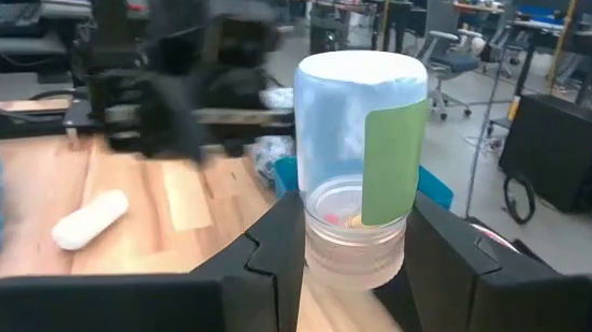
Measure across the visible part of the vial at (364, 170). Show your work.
Real span ≈ 3.1 cm
Opposite edges: (298, 170), (418, 170)
Span in the image = 418 − 298 = 120 px
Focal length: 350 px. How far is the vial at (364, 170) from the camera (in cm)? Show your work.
Distance from the camera = focal length × real span ÷ span in the image = 350 × 3.1 ÷ 120 = 9.0 cm
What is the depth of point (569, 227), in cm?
194.1
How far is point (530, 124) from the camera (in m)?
2.214
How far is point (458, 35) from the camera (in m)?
3.327
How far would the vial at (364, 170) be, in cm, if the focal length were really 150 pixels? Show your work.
Distance from the camera = focal length × real span ÷ span in the image = 150 × 3.1 ÷ 120 = 3.9 cm
